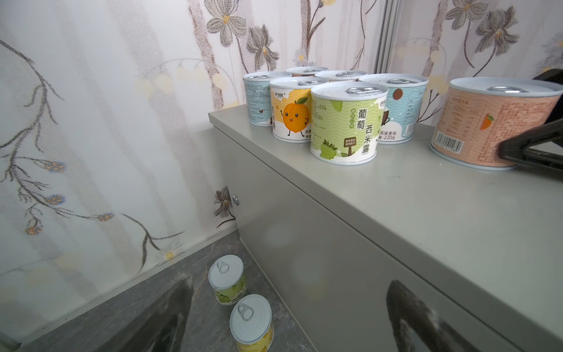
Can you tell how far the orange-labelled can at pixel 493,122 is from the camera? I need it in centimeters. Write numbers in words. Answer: Sixteen centimetres
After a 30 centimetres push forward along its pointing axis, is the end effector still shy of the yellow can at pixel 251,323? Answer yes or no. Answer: No
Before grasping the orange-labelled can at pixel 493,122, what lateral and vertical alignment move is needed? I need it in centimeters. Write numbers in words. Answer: Right: seventeen centimetres, up: five centimetres
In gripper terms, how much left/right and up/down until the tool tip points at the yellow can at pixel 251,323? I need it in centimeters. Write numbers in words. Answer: Left: six centimetres, down: twenty-nine centimetres
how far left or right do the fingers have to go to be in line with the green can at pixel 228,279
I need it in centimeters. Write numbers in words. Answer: Left: twelve centimetres
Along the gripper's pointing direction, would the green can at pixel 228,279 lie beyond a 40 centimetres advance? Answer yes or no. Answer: No
